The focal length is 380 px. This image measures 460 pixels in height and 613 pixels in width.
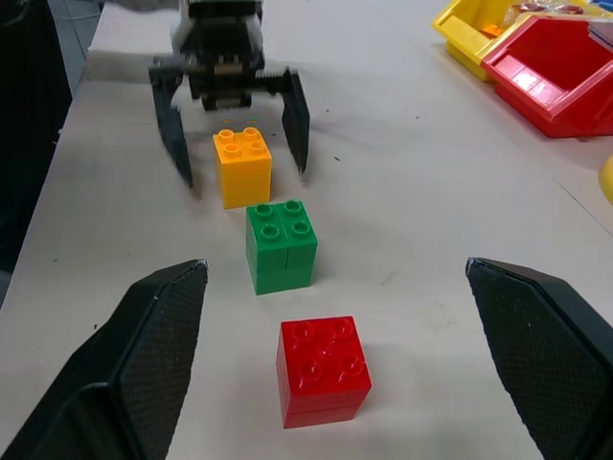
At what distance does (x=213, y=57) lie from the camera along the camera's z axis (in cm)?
25.0

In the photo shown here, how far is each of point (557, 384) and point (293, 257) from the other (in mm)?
130

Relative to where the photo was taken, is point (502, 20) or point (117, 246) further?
point (502, 20)

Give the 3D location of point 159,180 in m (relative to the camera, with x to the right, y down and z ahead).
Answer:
(-0.093, -0.033, 0.251)

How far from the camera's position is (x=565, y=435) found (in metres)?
0.065

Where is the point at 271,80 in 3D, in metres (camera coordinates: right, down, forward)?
(-0.021, -0.107, 0.270)

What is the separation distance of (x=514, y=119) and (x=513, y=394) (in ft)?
1.260

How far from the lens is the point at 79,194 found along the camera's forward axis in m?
0.236

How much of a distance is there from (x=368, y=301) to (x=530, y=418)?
0.132m

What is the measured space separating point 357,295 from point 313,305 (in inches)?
1.01

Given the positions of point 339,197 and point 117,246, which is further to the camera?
point 339,197

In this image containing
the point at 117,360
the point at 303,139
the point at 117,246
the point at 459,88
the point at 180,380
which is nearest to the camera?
the point at 117,360

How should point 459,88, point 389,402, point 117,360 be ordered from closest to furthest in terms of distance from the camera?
point 117,360
point 389,402
point 459,88

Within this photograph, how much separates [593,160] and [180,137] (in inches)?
14.48

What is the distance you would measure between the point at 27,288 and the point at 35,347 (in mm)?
35

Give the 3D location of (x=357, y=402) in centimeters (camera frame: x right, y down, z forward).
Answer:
(2.2, 6.7, 14.8)

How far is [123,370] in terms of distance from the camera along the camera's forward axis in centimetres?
5.8

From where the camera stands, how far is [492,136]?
1.167ft

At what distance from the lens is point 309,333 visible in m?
0.147

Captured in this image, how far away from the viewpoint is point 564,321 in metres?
0.067

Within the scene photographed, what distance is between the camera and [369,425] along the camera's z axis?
0.162 m

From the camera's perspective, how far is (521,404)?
7.8cm

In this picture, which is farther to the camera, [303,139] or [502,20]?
[502,20]
